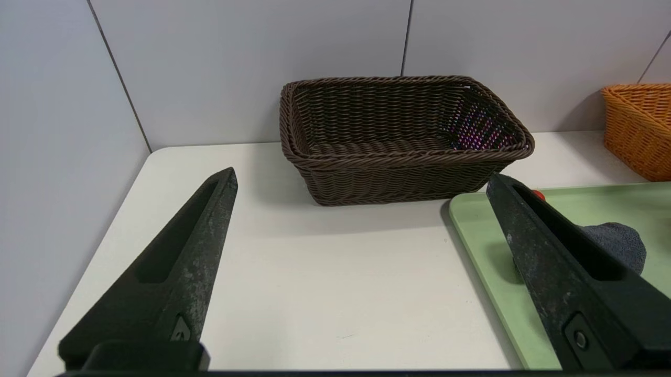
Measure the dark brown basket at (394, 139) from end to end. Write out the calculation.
Actual size ≈ 29.2 cm
Edge pixels: (281, 143), (530, 134)
Size in the image = √((530 - 281)² + (143 - 134)²) = 249 px
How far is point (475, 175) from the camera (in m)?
0.412
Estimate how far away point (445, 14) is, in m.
0.456
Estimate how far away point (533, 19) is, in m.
0.470
